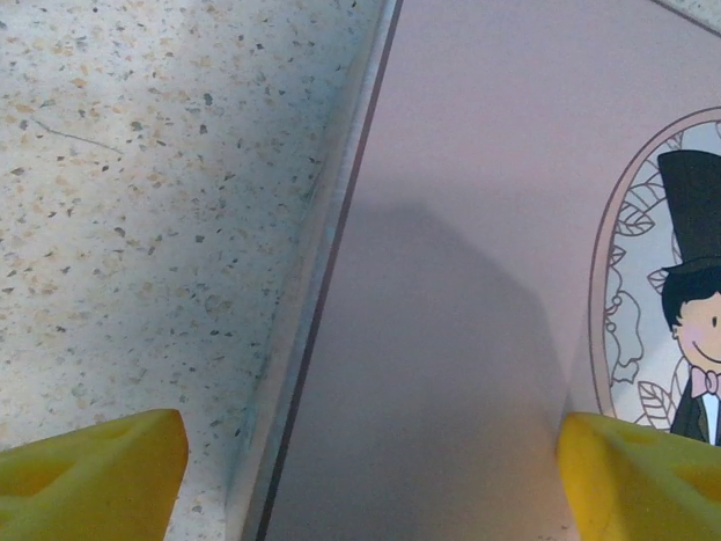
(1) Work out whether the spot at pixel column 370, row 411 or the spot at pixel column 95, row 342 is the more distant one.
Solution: spot at pixel column 95, row 342
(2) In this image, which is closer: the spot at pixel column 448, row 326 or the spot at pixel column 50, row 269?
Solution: spot at pixel column 448, row 326
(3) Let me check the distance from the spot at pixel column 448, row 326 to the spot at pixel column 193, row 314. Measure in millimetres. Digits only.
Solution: 99
